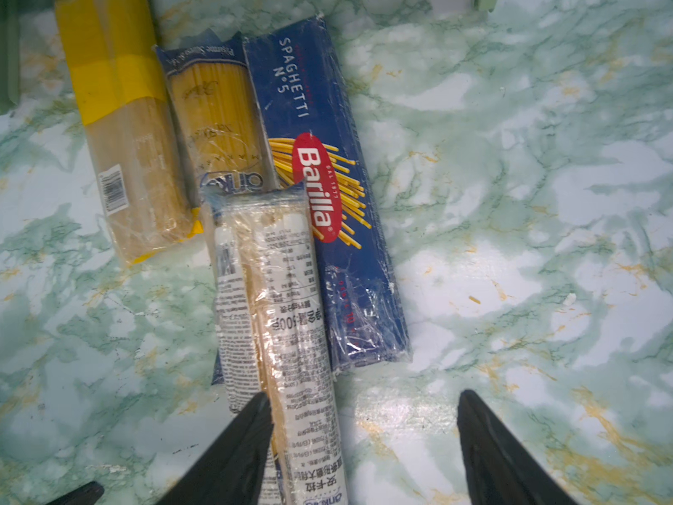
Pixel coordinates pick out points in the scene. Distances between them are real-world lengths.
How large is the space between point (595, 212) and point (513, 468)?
0.232m

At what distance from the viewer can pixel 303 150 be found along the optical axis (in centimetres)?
21.9

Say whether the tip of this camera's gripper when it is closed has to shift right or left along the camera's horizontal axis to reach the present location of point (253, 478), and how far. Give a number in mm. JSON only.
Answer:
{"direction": "left", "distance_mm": 32}

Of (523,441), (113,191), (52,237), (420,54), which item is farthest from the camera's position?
(52,237)

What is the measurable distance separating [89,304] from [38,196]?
0.125 meters

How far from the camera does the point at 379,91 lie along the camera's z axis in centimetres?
24.6

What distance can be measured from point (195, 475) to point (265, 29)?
326mm

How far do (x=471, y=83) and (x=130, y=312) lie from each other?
0.375 m

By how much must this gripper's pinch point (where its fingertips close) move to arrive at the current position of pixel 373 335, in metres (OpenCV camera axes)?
(0.020, 0.008, 0.108)

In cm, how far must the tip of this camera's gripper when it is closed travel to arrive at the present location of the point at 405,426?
17.0

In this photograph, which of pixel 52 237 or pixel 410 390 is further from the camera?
pixel 52 237

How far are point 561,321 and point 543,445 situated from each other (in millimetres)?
91

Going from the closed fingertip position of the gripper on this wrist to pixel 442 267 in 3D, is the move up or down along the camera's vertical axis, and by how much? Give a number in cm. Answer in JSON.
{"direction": "up", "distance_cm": 3.6}

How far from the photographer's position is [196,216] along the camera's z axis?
0.874ft

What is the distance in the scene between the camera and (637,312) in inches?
7.64

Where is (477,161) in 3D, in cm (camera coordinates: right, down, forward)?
(12.0, -7.2, 22.5)

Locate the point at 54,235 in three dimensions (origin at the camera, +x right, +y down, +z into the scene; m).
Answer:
(-0.289, -0.017, 0.322)

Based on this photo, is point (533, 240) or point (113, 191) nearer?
point (533, 240)

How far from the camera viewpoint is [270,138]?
0.761ft

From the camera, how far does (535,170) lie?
214mm

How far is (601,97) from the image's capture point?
0.667ft

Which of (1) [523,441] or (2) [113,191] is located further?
(2) [113,191]

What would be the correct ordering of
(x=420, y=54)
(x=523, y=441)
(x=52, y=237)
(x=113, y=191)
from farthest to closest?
(x=52, y=237), (x=113, y=191), (x=420, y=54), (x=523, y=441)

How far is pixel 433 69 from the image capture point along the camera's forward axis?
235mm

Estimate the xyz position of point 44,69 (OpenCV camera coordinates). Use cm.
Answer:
(-31.2, -18.5, 33.3)

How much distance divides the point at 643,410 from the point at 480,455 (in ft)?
0.759

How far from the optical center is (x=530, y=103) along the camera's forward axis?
0.216 meters
